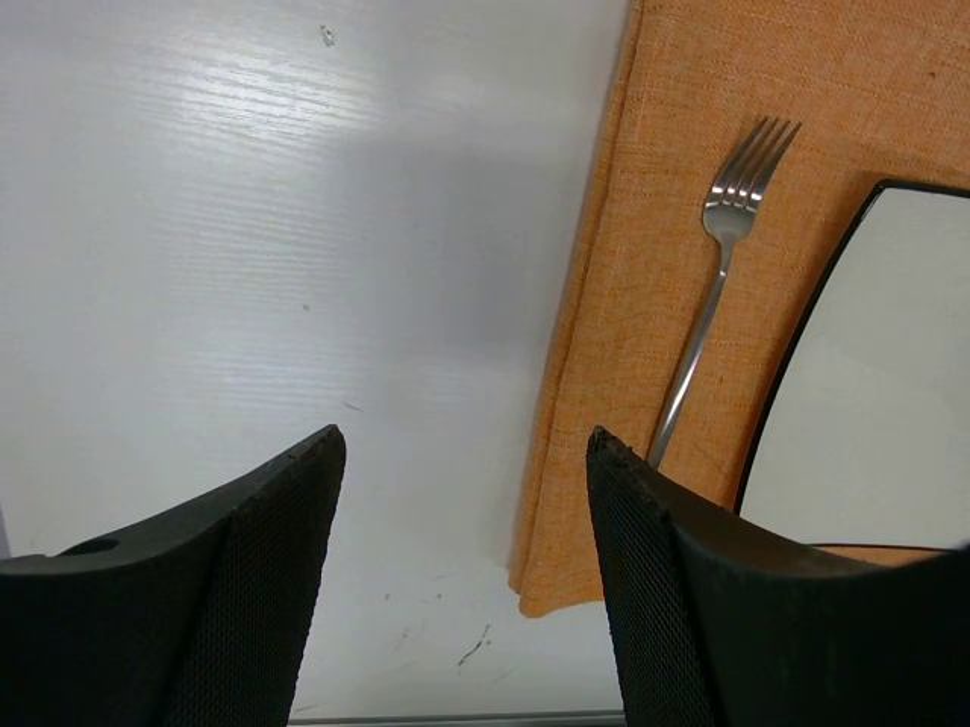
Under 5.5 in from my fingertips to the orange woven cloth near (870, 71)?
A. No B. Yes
A
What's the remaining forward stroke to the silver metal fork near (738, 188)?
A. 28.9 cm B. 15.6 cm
B
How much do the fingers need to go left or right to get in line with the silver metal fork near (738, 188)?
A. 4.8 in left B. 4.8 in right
B
